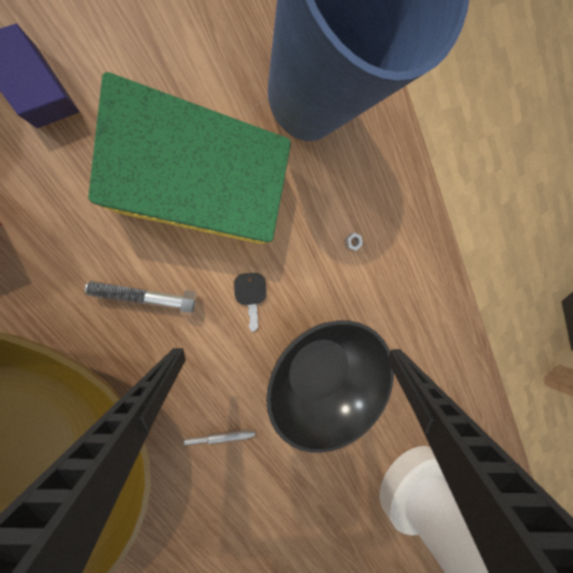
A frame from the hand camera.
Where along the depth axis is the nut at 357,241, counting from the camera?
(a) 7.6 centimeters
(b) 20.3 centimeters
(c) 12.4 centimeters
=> (b) 20.3 centimeters
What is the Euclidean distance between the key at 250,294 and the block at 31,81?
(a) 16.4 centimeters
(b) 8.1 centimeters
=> (a) 16.4 centimeters
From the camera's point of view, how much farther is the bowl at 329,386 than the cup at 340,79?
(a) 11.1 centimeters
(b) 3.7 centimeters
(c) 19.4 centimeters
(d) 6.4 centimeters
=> (a) 11.1 centimeters
